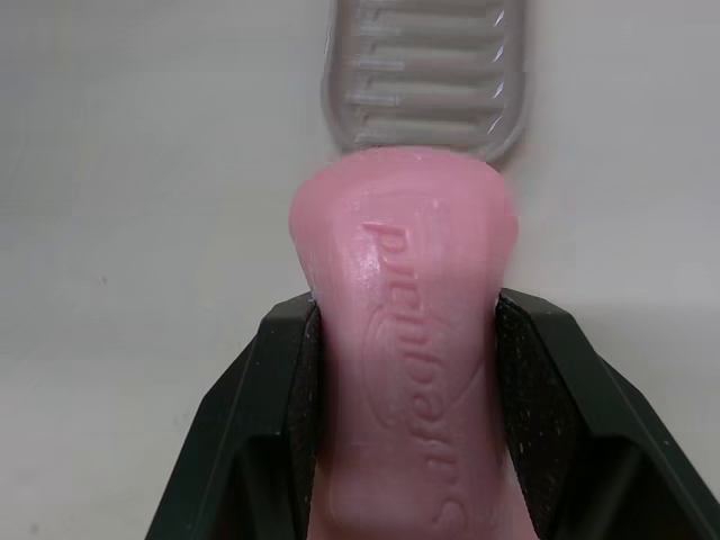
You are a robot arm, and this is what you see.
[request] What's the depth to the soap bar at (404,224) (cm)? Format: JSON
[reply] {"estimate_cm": 8.2}
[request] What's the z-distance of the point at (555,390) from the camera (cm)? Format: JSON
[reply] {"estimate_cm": 6.3}
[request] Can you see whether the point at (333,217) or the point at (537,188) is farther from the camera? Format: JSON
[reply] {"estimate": "point at (537,188)"}
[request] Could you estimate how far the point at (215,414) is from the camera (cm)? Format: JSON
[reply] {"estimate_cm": 6.3}
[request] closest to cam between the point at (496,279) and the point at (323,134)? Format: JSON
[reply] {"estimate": "point at (496,279)"}
